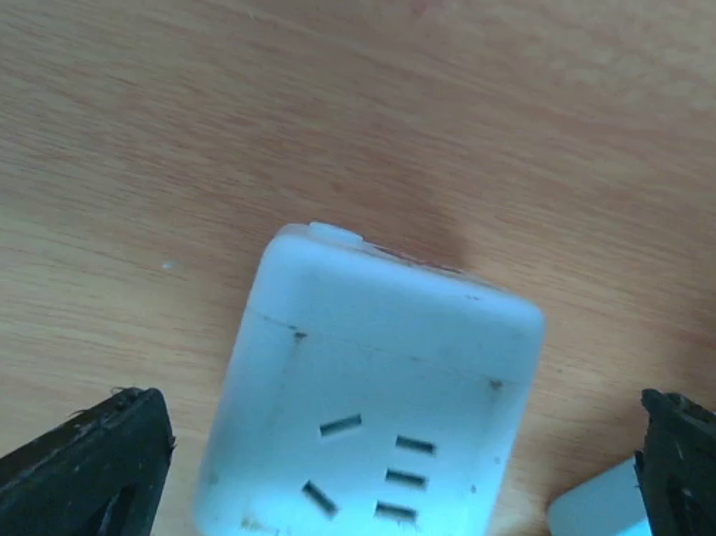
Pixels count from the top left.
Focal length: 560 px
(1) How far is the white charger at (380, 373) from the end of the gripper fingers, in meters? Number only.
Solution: 0.01
